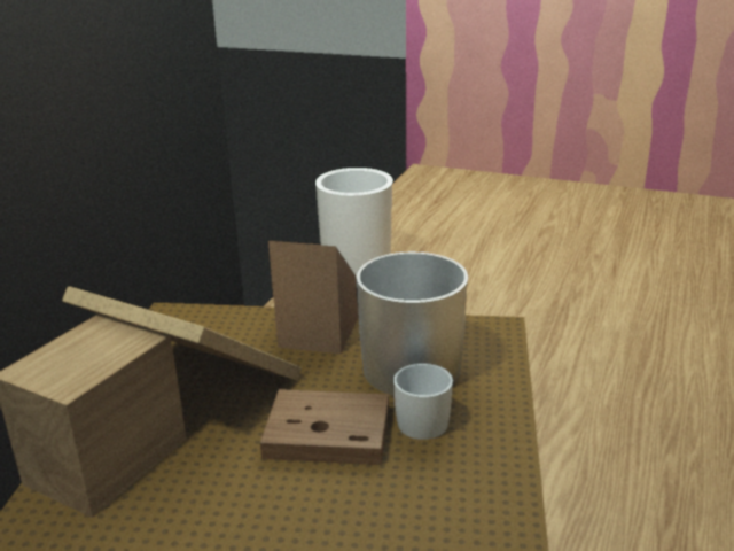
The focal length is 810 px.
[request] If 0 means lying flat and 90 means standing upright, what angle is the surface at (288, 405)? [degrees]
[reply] 0
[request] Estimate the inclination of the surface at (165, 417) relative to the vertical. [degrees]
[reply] 0
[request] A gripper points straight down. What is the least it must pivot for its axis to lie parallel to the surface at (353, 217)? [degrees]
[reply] 1
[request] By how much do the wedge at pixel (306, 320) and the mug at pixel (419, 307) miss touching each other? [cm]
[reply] 0.9
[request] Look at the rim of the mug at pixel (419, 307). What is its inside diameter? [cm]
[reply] 9.4
